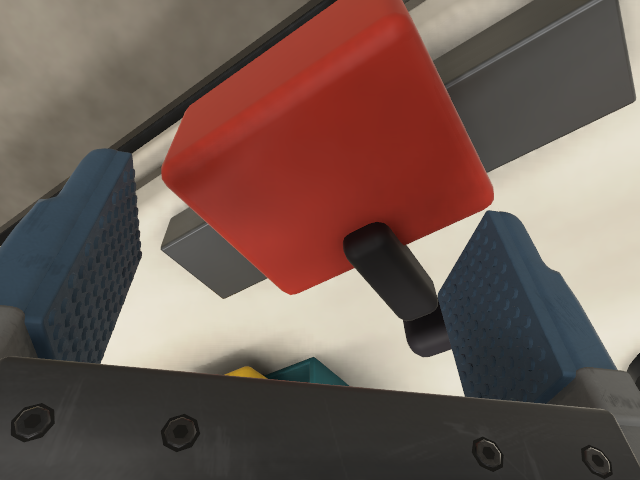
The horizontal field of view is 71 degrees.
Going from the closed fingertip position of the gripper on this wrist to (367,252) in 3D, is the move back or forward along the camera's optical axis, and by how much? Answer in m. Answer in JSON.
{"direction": "forward", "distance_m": 0.021}

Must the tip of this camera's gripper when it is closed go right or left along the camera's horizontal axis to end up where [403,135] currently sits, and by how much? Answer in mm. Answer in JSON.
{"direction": "right", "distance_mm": 28}

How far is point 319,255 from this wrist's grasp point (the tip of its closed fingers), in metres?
0.035

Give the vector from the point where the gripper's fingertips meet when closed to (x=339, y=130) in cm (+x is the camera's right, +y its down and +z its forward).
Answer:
(0.9, -3.0, -0.1)

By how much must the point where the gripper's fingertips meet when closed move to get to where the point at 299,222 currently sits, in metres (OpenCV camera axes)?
(-0.003, -0.004, 0.023)

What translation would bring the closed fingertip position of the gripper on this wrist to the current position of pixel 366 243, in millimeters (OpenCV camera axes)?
(19, 3, 20)

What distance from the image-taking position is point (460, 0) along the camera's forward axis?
0.624ft

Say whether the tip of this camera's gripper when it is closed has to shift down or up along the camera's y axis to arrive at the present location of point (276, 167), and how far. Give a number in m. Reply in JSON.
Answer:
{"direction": "up", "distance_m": 0.021}

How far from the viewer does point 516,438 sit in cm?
6.8

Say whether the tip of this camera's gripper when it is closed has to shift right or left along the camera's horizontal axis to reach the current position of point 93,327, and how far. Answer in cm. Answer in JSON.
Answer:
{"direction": "left", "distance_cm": 4.6}

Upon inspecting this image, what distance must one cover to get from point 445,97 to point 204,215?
3.34 inches

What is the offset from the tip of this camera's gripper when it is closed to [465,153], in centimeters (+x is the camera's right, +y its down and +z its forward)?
(4.8, -2.5, 0.6)

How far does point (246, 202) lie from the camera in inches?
5.82

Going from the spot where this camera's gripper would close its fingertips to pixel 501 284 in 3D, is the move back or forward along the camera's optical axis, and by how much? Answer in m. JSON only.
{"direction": "back", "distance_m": 0.019}

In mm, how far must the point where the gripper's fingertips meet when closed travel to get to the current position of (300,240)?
29

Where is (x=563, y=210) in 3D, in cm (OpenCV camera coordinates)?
(13.6, -1.7, 25.1)

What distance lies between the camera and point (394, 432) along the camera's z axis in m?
0.064

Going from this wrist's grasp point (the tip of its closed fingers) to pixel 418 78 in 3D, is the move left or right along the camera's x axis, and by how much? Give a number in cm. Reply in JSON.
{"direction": "right", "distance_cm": 3.0}

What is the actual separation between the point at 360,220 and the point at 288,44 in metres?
0.063

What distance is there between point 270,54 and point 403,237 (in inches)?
3.06
